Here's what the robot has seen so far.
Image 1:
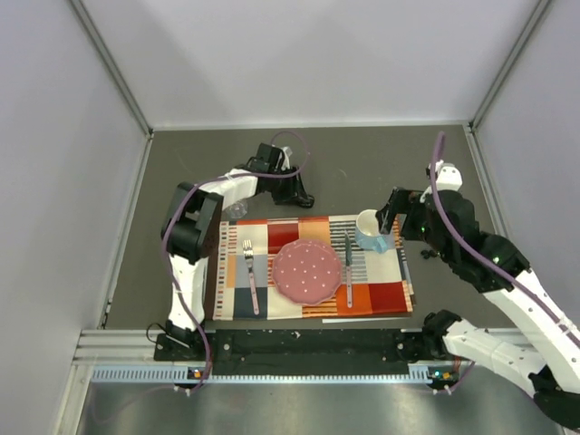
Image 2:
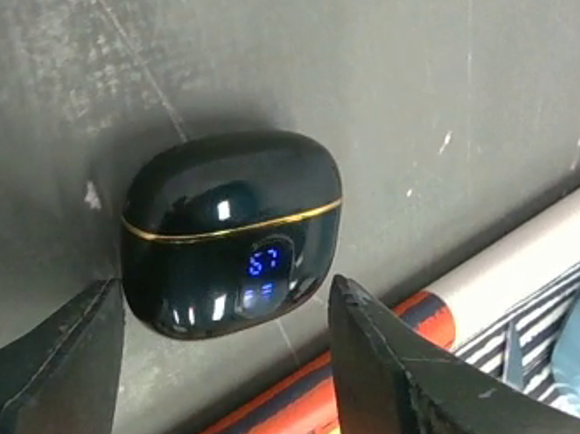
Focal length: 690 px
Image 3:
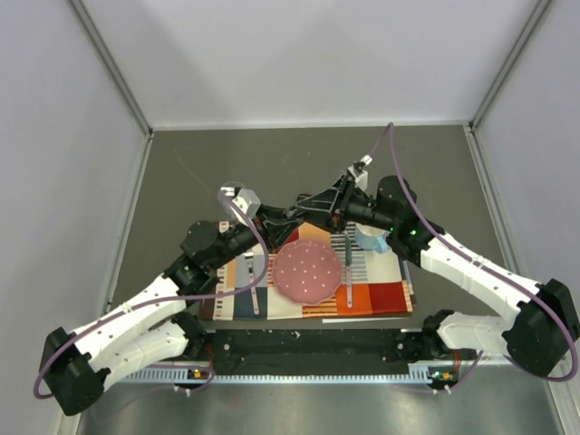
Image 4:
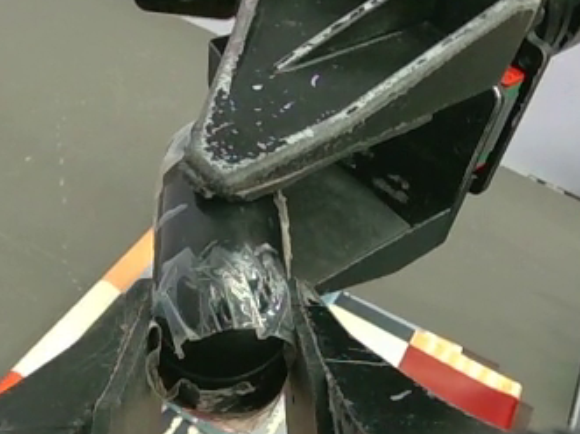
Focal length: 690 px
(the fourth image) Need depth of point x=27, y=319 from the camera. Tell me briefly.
Depth: 46.2 cm.
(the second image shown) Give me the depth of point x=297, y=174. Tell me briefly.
14.5 cm from the camera.
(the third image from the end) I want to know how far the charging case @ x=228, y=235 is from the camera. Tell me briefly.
Somewhere near 13.7 cm.
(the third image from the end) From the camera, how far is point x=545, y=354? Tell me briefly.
Around 30.0 cm.
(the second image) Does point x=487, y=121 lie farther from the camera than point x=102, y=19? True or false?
True
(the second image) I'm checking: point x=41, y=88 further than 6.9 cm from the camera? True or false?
True
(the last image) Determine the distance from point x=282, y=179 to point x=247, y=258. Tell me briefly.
About 1.8 cm.
